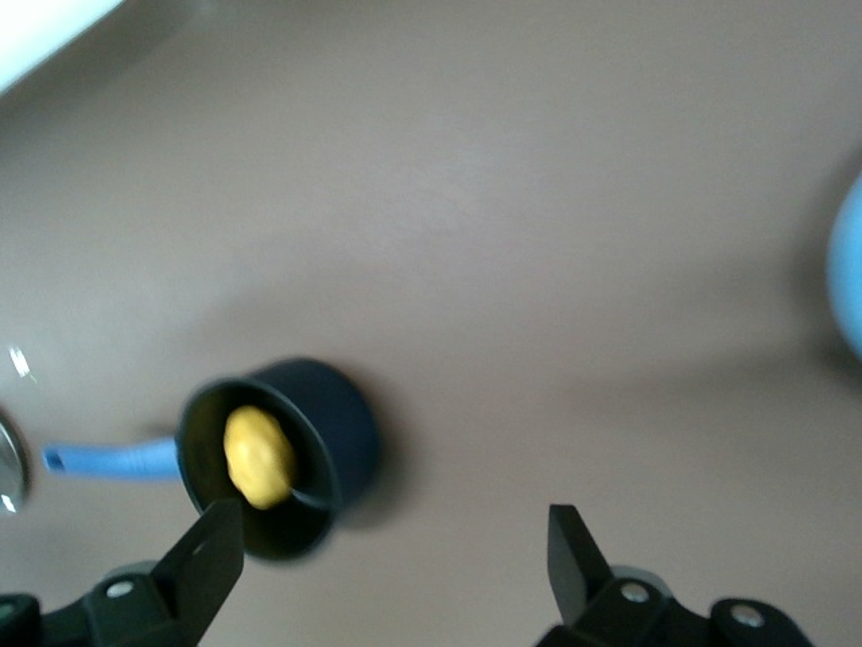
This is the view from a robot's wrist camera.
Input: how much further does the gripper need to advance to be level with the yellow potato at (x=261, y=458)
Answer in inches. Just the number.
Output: 11.4
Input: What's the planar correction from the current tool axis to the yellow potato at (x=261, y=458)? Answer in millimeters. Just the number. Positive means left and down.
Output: 139, 92
